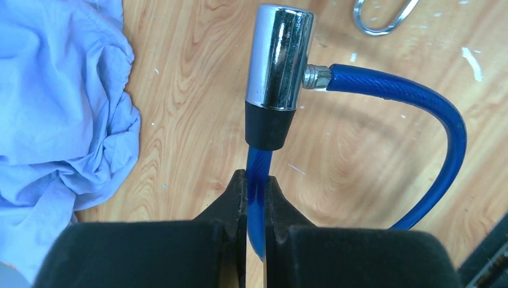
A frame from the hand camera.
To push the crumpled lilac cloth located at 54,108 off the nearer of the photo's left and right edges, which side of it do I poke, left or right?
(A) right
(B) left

A

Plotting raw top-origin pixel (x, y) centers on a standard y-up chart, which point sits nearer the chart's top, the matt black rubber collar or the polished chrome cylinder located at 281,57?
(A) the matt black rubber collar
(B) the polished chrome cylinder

A

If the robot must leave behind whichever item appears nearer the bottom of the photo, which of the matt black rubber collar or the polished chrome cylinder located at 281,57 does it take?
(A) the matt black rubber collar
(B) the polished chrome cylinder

B

